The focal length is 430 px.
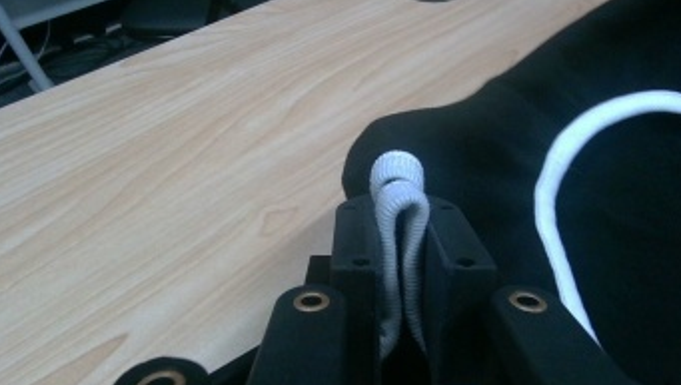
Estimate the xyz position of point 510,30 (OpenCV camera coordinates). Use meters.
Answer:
(0.121, -0.116, 0.306)

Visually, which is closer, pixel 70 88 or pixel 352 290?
pixel 352 290

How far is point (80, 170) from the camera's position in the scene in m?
0.230

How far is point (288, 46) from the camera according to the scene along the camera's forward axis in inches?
12.07

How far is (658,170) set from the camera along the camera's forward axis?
0.647 ft

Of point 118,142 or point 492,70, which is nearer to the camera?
point 118,142

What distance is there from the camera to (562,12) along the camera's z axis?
320mm

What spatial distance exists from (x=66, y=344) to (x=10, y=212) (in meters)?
0.089

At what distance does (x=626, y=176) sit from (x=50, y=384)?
0.819ft

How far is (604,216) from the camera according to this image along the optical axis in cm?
18.3

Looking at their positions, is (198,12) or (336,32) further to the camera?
(198,12)

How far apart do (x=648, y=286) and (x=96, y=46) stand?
1.734 m

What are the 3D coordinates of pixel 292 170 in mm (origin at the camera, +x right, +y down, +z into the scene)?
(-24, -11, 219)

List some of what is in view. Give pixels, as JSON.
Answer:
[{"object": "folded white cord", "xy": [398, 204]}]

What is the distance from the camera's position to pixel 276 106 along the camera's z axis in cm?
25.8

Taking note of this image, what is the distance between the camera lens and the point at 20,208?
213mm

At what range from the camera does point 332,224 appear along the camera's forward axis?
0.194m

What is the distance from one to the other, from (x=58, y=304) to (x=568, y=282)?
20.0 centimetres
